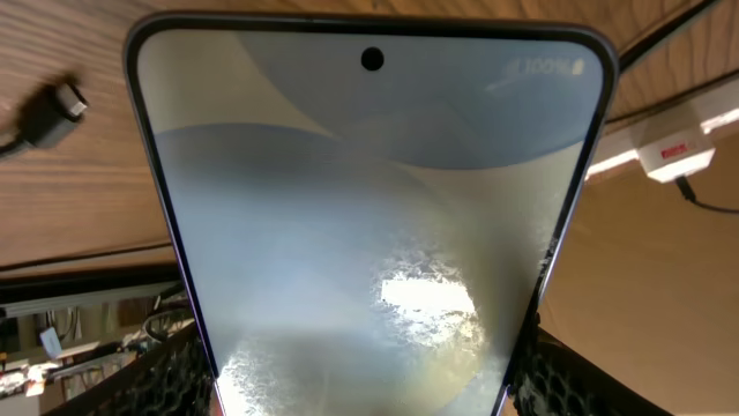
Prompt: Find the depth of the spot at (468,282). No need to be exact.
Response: Its depth is about 8 cm.

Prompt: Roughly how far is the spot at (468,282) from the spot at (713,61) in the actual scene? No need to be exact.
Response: Best guess: 30 cm.

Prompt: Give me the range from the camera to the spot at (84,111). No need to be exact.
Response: 13 cm from the camera.

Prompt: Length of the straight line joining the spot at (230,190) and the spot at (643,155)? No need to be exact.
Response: Straight line: 39 cm.

